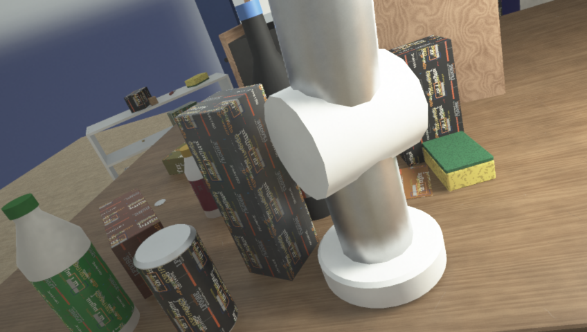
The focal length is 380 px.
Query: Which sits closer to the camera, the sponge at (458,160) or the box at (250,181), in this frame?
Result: The box
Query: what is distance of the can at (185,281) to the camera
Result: 14.3 inches
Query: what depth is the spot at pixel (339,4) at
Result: 10.3 inches
